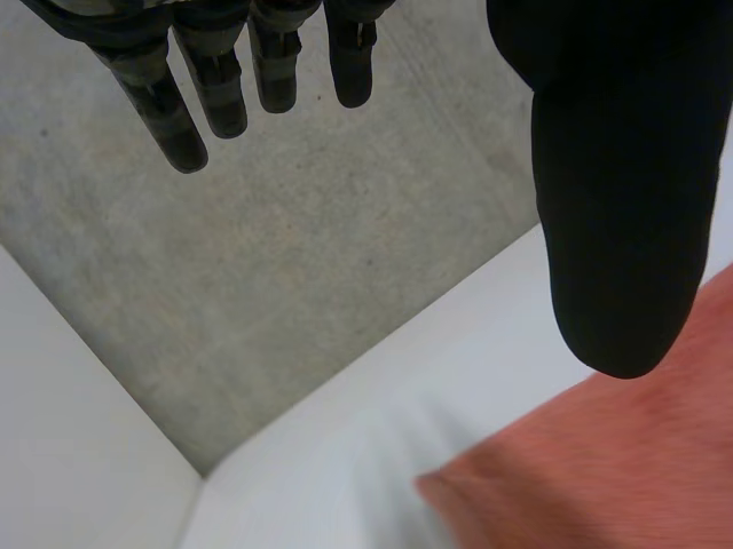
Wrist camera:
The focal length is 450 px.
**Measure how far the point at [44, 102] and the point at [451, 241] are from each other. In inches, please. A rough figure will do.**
21 inches

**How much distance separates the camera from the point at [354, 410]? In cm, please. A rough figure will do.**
48 centimeters

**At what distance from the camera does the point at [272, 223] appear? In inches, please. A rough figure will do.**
23 inches

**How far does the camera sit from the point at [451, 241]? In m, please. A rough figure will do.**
0.64 meters

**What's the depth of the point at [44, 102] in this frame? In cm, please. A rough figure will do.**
54 centimeters

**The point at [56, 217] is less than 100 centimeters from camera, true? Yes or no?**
yes

